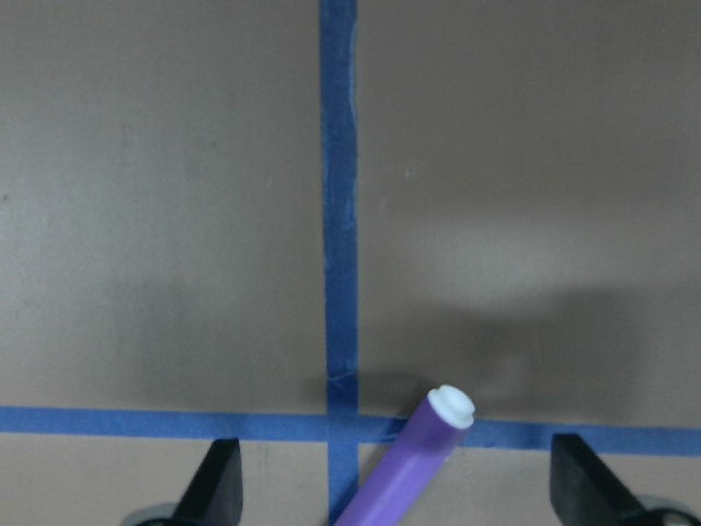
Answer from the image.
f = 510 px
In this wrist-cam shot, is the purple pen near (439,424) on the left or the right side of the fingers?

Right.

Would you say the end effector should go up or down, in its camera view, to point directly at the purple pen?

Up.

